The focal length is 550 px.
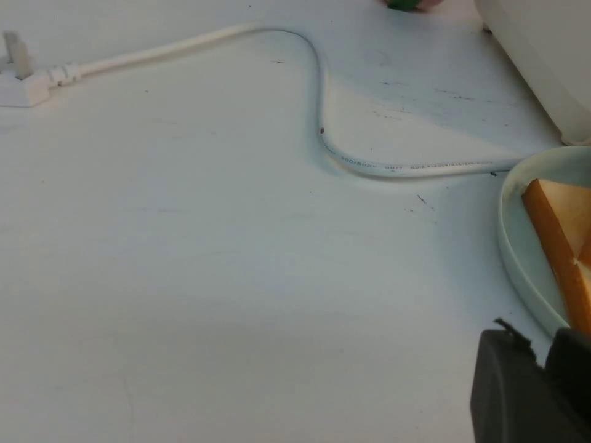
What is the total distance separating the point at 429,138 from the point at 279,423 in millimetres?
221

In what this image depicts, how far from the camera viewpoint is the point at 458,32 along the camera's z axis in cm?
49.2

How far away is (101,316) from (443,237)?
17.3 centimetres

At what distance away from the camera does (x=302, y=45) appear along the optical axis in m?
0.412

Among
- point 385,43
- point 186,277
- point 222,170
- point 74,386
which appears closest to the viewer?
point 74,386

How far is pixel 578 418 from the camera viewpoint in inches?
3.72

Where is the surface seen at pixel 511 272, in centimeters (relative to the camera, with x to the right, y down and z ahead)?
(10.4, 2.5, 26.4)

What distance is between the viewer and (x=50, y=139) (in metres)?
0.279

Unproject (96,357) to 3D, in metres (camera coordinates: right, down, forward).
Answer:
(-0.072, 0.049, 0.205)

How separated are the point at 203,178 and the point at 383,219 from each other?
9.7 cm

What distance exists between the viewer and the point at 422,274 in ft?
0.891

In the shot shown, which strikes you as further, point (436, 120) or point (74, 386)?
point (436, 120)

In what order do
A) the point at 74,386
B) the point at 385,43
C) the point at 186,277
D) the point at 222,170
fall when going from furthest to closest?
the point at 385,43 → the point at 222,170 → the point at 186,277 → the point at 74,386

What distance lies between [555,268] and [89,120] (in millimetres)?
247

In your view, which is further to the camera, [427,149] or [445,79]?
[445,79]

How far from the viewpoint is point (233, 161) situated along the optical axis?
0.301 meters

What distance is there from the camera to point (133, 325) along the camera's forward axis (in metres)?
0.217

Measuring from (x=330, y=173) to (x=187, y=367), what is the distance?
0.145 metres

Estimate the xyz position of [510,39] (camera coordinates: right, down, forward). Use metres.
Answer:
(0.170, -0.144, 0.435)

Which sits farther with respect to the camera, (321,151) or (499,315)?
(321,151)

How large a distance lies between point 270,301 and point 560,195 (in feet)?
0.541

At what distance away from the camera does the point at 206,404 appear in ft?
0.659

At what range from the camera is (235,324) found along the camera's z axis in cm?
22.7
